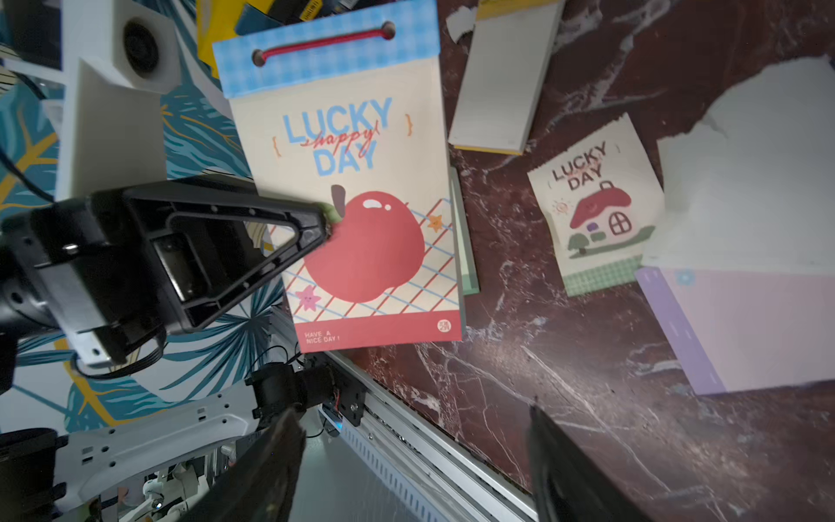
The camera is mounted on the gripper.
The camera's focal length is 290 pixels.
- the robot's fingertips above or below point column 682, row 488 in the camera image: above
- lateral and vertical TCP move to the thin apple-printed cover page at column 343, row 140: 33 mm left, 72 mm up
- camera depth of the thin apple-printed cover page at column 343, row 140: 141 mm
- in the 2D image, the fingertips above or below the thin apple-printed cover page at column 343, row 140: below
